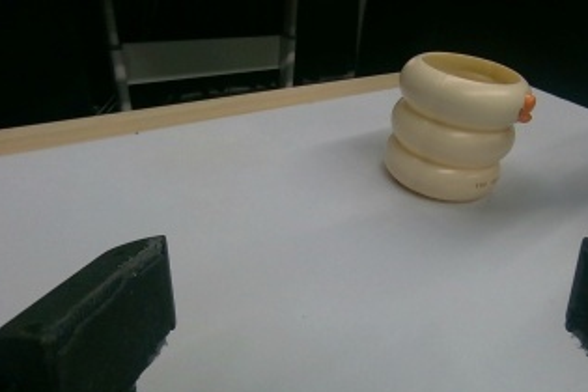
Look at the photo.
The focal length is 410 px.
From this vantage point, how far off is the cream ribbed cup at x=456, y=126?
0.30m
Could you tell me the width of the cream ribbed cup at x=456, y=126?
0.10m
